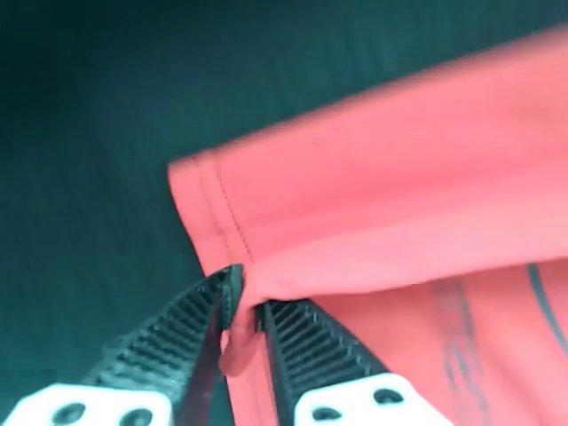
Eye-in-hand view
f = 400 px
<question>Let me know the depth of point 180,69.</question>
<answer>Roughly 6.3 inches</answer>
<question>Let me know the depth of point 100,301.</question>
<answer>Roughly 7.7 inches</answer>
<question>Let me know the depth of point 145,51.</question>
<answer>Roughly 6.4 inches</answer>
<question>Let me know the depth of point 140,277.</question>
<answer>Roughly 7.2 inches</answer>
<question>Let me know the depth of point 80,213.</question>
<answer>Roughly 7.5 inches</answer>
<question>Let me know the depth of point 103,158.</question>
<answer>Roughly 7.1 inches</answer>
